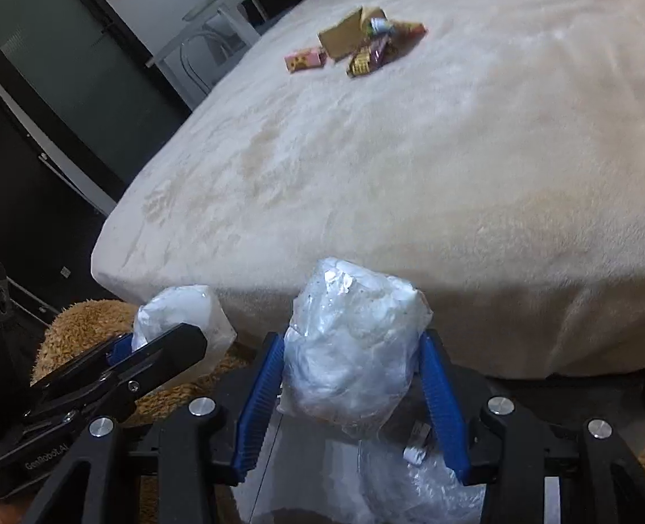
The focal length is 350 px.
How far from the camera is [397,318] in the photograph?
101 millimetres

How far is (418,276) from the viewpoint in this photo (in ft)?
0.711

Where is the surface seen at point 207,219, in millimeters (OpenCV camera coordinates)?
(-127, -46, 371)

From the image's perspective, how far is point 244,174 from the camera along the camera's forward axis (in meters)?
0.359

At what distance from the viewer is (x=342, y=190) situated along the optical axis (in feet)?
0.899

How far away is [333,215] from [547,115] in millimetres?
177

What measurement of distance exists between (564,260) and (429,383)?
0.426 ft

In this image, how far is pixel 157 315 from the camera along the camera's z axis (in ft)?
0.468

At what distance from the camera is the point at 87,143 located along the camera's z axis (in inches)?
47.93

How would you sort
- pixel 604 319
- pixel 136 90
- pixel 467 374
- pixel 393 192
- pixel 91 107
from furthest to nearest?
pixel 136 90 → pixel 91 107 → pixel 393 192 → pixel 604 319 → pixel 467 374

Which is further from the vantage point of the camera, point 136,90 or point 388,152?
point 136,90

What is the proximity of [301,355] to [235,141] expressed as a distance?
1.195 ft

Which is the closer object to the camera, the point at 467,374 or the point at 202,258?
the point at 467,374

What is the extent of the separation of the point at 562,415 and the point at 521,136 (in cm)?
48.6

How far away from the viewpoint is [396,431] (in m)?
0.516

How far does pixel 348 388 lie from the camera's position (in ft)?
0.325

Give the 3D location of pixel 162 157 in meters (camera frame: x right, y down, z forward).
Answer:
(-0.323, -0.206, 0.625)
